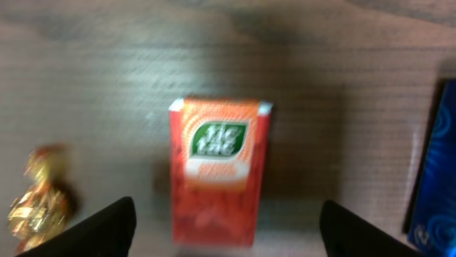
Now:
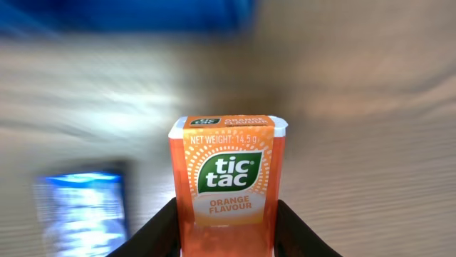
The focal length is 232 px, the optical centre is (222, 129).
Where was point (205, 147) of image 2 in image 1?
moved
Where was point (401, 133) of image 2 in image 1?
out of view
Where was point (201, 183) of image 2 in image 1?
moved
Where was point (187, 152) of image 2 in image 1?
moved
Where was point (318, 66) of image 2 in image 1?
out of view
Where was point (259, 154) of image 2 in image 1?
moved
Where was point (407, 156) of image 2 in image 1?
out of view
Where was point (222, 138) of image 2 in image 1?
moved
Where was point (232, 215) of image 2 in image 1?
moved
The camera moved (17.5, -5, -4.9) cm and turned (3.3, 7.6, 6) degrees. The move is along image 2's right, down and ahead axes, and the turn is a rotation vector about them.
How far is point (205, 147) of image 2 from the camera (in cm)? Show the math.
In image 1: it moved, so can't triangulate
Depth by eye ≈ 7.6 cm
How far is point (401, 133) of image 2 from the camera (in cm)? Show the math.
In image 1: out of view, so can't triangulate
Depth by eye ≈ 19.2 cm
